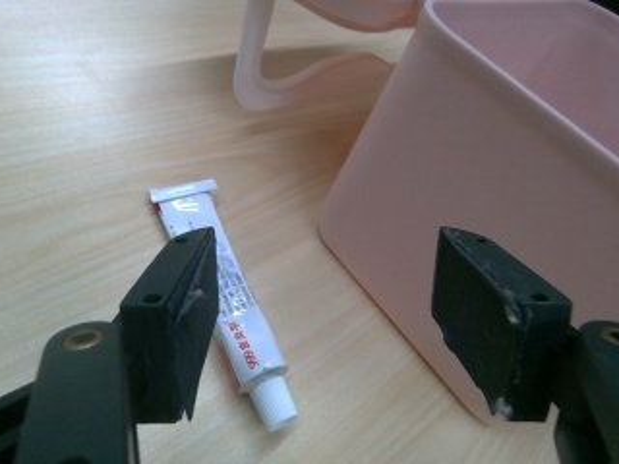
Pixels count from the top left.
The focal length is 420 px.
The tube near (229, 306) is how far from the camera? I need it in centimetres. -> 17.7 cm
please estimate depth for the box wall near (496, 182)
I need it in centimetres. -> 15.5 cm
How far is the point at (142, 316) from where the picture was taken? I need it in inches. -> 2.6 in
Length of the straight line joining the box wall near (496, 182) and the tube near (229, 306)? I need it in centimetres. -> 11.5 cm
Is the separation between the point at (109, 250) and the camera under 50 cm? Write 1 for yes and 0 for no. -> 1
